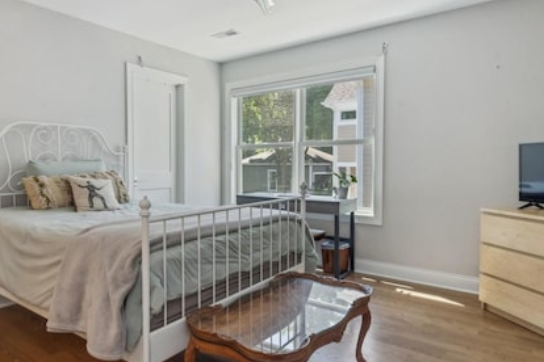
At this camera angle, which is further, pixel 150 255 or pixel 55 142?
pixel 55 142

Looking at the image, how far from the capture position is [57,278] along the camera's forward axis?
1.82 meters

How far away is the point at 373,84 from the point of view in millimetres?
4199

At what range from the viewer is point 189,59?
15.6ft

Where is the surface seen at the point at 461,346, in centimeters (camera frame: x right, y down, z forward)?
(120, 107, 274)

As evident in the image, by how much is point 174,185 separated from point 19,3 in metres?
2.56

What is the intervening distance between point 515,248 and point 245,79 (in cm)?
343

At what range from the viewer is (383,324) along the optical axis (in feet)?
9.92

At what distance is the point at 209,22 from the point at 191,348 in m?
3.08

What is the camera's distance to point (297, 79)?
462 centimetres

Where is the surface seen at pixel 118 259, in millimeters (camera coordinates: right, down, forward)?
(-681, 345, 1607)

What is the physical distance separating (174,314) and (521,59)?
3.52 m

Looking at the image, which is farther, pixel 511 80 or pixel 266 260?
pixel 511 80

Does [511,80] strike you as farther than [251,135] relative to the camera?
No

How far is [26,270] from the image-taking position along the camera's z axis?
2.06 m

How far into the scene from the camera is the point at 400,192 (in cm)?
412

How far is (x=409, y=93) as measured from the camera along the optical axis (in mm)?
4026

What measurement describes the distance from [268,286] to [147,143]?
2.59 m

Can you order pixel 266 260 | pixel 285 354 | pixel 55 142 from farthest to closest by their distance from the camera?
pixel 55 142, pixel 266 260, pixel 285 354

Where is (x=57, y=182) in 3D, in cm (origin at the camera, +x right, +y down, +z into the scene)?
(-173, 2, 282)

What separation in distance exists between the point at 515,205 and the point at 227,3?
3.03 meters

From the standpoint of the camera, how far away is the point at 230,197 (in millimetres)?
5331

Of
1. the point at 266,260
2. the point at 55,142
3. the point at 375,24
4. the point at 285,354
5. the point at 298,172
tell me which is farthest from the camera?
the point at 298,172
